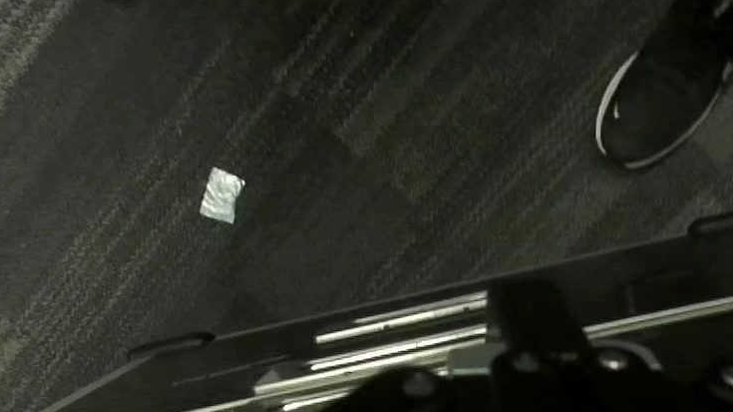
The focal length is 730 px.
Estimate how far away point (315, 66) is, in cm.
92.1
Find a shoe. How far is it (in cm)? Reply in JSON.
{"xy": [667, 83], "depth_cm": 85.1}
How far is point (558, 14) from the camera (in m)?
0.883
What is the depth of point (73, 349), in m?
1.028
